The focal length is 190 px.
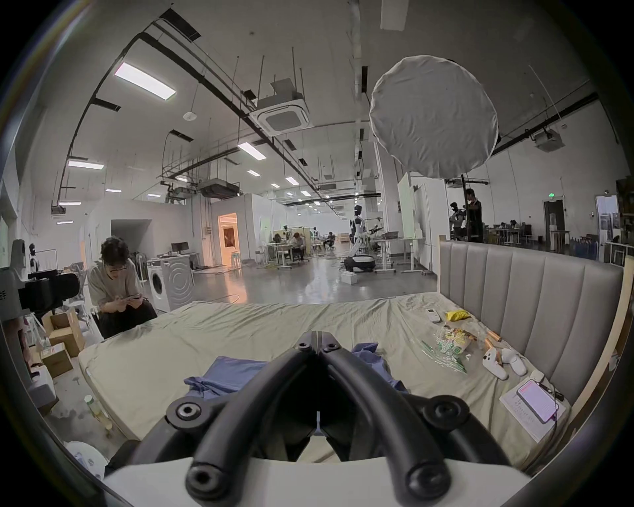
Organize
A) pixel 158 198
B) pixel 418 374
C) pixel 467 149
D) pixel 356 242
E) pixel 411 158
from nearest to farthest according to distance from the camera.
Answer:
pixel 418 374
pixel 467 149
pixel 411 158
pixel 356 242
pixel 158 198

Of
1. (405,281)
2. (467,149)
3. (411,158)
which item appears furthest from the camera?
(405,281)

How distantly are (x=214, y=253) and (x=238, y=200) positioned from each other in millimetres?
2525

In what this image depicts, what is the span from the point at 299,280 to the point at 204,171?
6.743 metres

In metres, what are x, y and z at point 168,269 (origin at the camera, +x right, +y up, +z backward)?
(-2.220, -0.235, -2.218)

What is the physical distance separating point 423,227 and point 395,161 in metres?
3.329

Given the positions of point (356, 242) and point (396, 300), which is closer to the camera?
point (396, 300)

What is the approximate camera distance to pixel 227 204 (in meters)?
7.460

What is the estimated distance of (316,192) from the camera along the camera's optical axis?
7.869 meters

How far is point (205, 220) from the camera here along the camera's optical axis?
7272mm

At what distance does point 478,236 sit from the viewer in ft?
9.463

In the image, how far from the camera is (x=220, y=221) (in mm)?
7503

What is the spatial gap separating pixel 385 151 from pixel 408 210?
309.1 centimetres

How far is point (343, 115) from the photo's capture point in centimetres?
537.0

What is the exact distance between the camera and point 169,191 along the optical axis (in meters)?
5.988

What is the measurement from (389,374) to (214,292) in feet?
12.925

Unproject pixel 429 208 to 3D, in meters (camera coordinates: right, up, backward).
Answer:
(2.099, 0.857, -3.057)

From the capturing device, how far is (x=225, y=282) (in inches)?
177.21

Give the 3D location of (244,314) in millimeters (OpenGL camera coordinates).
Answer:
(-460, -387, -1097)

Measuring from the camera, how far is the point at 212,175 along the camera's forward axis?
22.417 feet

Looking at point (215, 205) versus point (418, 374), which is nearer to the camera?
point (418, 374)

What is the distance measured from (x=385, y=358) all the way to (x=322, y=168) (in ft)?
30.450

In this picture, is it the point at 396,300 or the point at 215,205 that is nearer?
the point at 396,300
